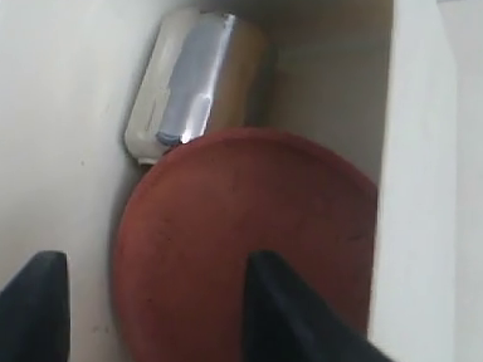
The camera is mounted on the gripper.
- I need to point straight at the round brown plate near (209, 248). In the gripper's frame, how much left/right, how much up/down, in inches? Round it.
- 1 in right / 3 in down
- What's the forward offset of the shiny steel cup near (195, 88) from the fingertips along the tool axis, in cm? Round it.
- around 19 cm
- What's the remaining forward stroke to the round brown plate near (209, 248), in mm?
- around 151 mm
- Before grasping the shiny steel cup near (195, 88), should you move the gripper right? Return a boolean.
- true
